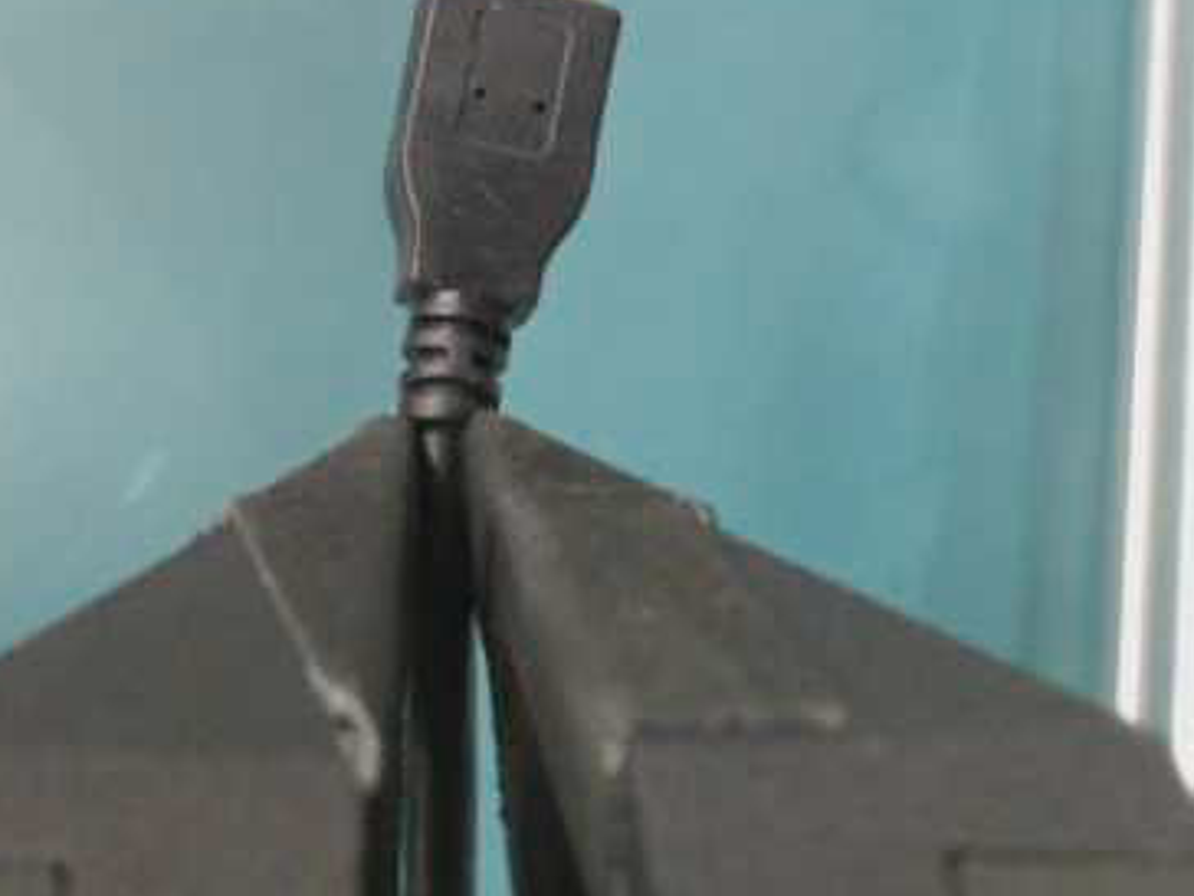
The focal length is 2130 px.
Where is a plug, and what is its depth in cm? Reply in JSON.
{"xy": [503, 132], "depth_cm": 16.1}
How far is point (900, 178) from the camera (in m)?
0.26
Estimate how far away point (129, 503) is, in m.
0.25
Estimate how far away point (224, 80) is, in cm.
26.7
